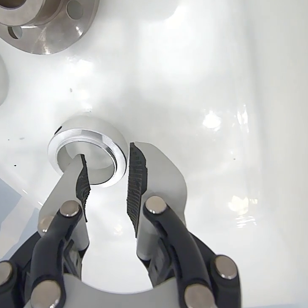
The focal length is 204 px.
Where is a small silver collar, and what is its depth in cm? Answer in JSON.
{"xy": [86, 140], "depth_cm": 11.4}
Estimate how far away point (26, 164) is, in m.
0.152
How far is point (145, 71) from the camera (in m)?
0.099
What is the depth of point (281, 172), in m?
0.129
